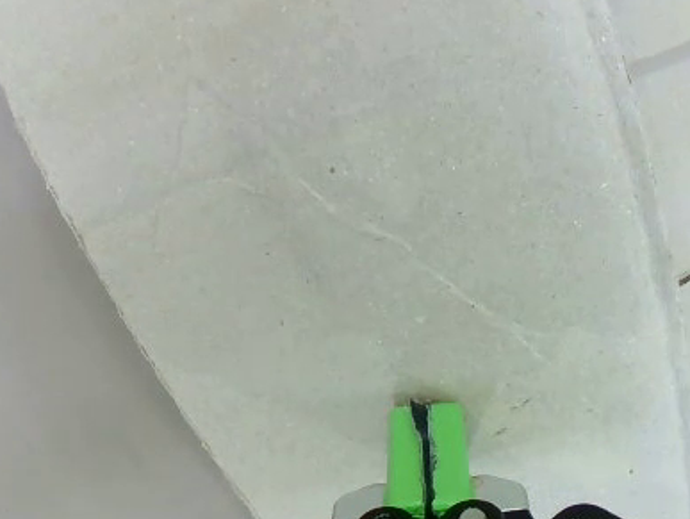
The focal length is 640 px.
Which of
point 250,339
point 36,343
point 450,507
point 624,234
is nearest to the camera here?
point 450,507

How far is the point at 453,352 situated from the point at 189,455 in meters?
0.15

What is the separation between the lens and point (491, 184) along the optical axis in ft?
0.41

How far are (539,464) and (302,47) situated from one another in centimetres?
11.5

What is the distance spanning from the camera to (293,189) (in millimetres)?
132

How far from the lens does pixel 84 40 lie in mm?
123

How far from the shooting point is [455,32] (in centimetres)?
11.5

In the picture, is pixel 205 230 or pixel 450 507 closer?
pixel 450 507

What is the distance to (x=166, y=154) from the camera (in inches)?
5.17

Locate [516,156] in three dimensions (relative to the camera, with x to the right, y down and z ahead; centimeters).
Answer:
(3.4, -2.1, 12.4)

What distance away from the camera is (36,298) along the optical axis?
222 mm

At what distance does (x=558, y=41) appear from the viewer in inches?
4.45

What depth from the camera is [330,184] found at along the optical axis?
0.13 m

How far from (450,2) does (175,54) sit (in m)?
0.06

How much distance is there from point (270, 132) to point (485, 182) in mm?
44

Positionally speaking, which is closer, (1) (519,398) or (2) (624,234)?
(2) (624,234)

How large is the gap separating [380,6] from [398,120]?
23 millimetres

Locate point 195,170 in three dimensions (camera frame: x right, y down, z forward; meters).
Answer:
(-0.032, -0.019, 0.132)

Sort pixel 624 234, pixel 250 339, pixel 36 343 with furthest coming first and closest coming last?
pixel 36 343
pixel 250 339
pixel 624 234

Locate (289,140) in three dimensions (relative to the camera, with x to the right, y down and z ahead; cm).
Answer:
(-1.1, -2.4, 12.7)

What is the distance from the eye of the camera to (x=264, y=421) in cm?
15.6

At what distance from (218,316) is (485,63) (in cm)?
8.0

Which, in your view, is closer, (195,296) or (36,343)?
(195,296)
